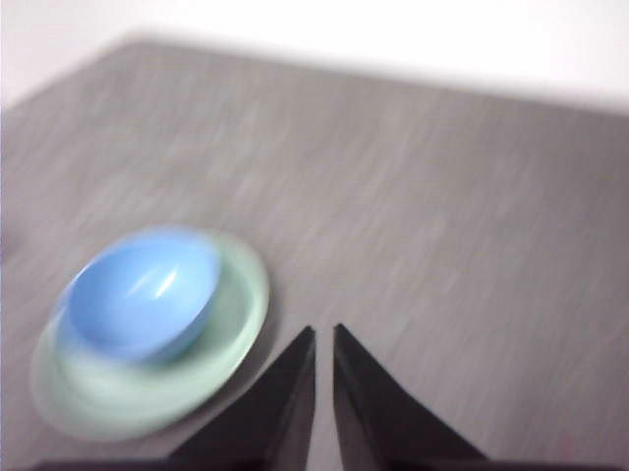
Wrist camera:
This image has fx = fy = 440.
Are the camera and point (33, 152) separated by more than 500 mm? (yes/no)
yes
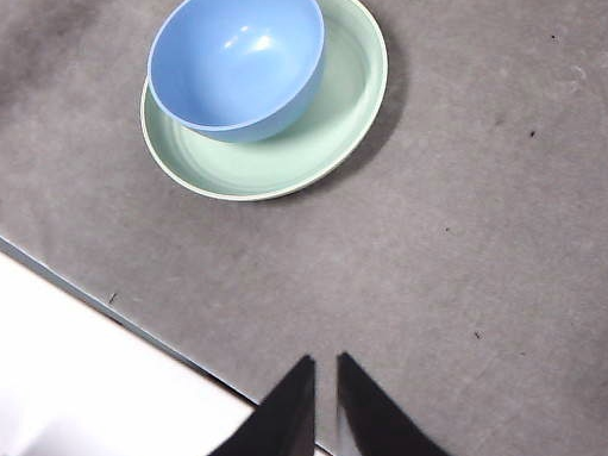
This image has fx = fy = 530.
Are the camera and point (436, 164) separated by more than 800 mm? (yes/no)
no
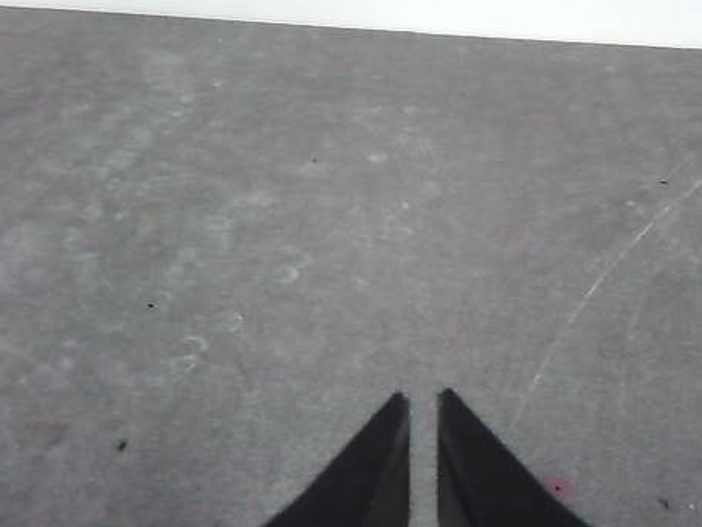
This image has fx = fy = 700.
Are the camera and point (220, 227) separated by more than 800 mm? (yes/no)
no
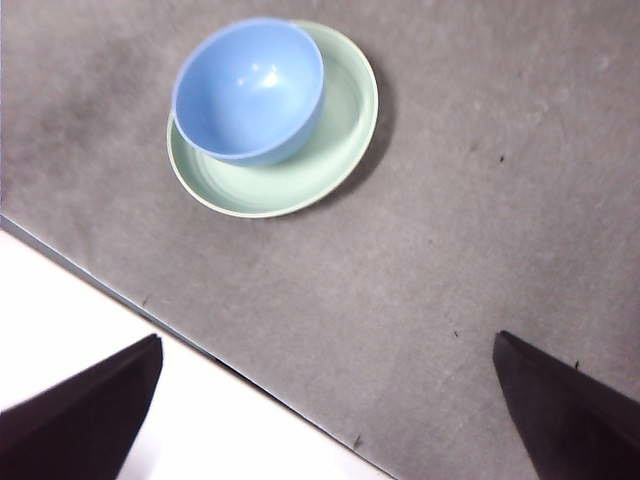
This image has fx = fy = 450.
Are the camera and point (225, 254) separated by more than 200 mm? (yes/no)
yes
